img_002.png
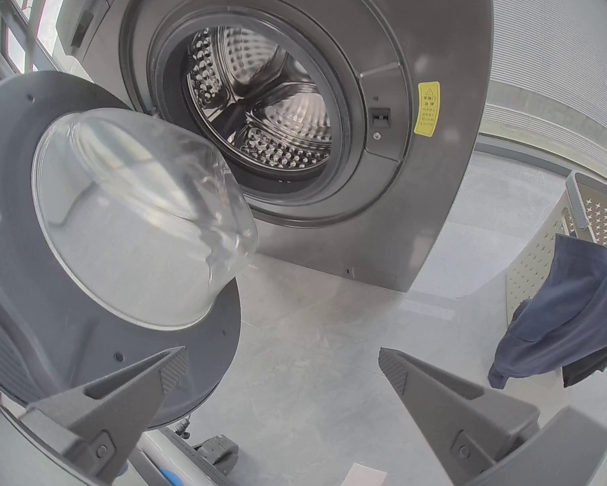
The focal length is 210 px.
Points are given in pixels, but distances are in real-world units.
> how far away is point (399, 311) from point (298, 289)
29.4 cm.
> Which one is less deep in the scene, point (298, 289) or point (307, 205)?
Point (307, 205).
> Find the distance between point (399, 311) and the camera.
51.9 cm.
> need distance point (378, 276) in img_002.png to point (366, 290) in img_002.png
8.9 cm.
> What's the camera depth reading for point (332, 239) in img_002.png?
43.4 cm.
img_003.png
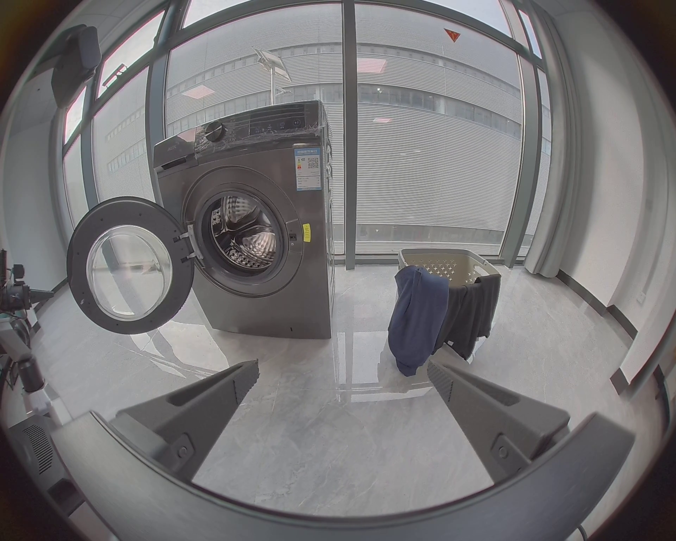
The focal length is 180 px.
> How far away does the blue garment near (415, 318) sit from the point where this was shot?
54.2 cm.
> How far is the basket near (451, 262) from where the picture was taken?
77.7 cm.
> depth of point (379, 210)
127.9 cm.
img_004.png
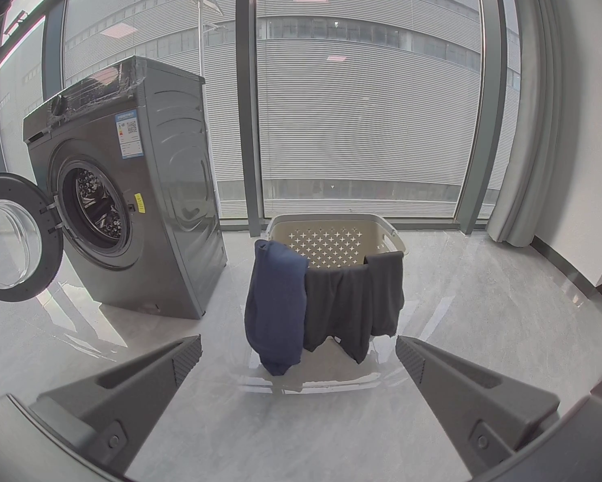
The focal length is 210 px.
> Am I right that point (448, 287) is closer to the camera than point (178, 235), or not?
No.
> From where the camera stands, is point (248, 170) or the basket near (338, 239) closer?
The basket near (338, 239).
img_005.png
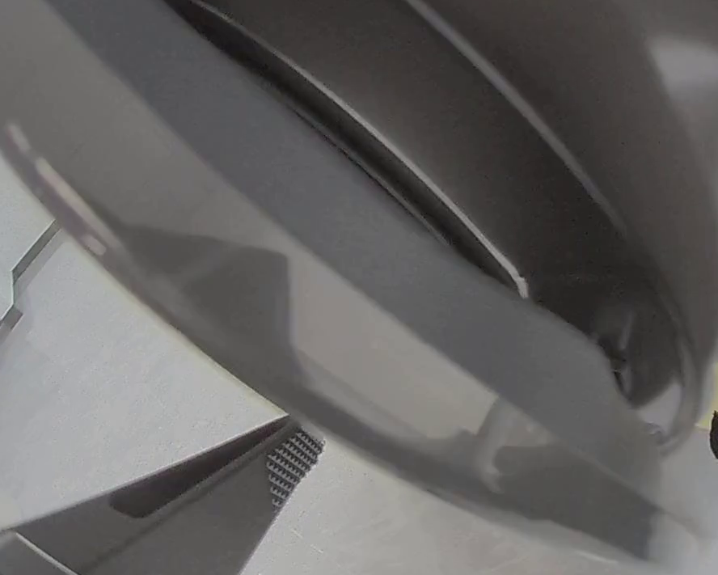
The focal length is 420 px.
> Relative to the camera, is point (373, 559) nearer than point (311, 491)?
Yes.
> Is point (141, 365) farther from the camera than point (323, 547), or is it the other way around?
Point (141, 365).
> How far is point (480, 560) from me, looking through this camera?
51.4 cm.
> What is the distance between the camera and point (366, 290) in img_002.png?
57.3 cm.
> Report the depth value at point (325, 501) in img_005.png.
70.3 cm.
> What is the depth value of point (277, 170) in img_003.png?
44.0 cm.
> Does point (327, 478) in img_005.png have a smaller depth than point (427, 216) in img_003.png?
Yes.
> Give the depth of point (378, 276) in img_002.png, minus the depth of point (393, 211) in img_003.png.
-77.6 cm.
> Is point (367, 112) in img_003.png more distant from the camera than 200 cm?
No.
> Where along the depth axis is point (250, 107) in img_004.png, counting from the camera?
89.1 cm.
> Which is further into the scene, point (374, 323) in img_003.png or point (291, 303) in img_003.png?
Point (374, 323) in img_003.png.
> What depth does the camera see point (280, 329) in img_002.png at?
56.9 cm.
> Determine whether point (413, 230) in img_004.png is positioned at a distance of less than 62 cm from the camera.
No.
